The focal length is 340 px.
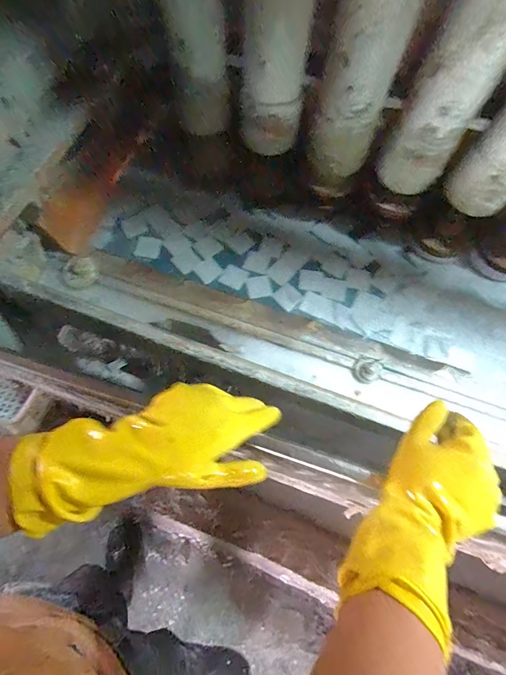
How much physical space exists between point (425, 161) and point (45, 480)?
2.171 feet

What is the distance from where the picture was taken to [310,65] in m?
0.507

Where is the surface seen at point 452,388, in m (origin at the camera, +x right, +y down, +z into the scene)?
(0.369, 0.094, 0.637)

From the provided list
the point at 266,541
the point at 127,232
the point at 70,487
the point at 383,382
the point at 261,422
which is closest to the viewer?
the point at 70,487

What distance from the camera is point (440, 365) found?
0.655 meters

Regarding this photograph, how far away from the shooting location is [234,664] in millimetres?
987

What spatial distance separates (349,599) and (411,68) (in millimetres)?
637

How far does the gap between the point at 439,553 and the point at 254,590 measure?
39.77 inches

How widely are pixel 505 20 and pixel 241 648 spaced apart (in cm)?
144.1

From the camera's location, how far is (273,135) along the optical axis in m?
0.609

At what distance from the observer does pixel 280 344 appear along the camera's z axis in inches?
26.33

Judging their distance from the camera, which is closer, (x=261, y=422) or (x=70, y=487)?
(x=70, y=487)

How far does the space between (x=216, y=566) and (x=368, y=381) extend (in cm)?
86.0

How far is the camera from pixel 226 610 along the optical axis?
1.059 metres

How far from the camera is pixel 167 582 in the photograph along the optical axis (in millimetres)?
1077

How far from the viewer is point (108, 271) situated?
2.295 ft

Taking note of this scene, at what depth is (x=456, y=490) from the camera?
1.072ft

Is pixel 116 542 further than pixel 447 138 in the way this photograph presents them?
Yes

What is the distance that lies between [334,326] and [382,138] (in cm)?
32.9

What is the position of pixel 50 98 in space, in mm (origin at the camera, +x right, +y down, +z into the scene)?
(-287, -338, 489)

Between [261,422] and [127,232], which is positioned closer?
[261,422]

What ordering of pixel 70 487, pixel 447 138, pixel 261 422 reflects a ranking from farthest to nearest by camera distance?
pixel 447 138
pixel 261 422
pixel 70 487

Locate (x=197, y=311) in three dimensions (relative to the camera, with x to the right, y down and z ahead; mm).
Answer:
(-110, -52, 684)
